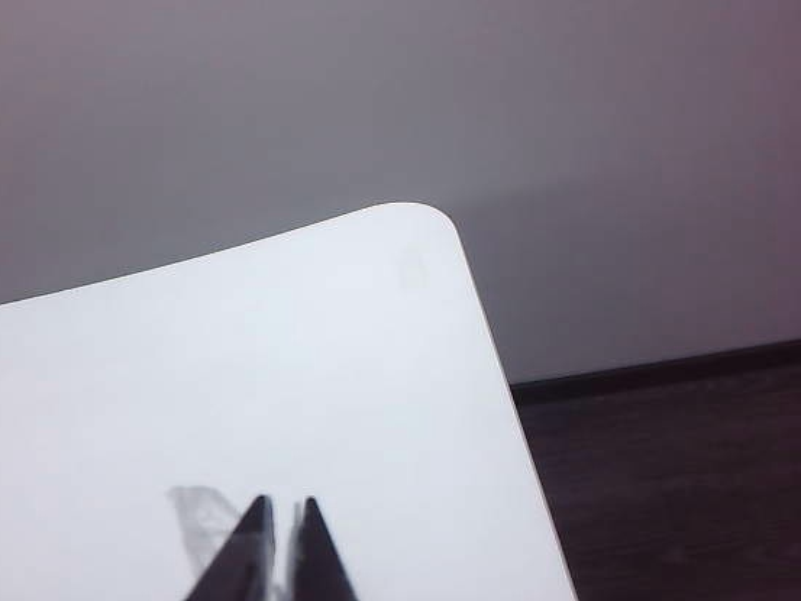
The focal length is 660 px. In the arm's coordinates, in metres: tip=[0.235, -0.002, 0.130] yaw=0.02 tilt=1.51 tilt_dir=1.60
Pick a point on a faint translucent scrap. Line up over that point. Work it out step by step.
Faint translucent scrap: pixel (206, 516)
Going straight down, the gripper lands: below the image
Offset right in the image ≈ -0.109 m
Offset up in the image ≈ 0.138 m
Image right, in the arm's axes = (cos(yaw), sin(yaw)) = (cos(0.02), sin(0.02)) = (1.000, 0.020)
Image up, in the arm's axes = (-sin(yaw), cos(yaw)) = (-0.020, 1.000)
Move = offset right × image right + offset up × image up = -0.109 × (1.000, 0.020) + 0.138 × (-0.020, 1.000) = (-0.112, 0.136) m
Target = tip + move = (0.235, -0.002) + (-0.112, 0.136) = (0.123, 0.134) m
Distance to move = √((-0.112)² + 0.136²) = 0.176 m
Lined up to begin with (within 0.02 m)? 0.176 ≥ 0.02, so no
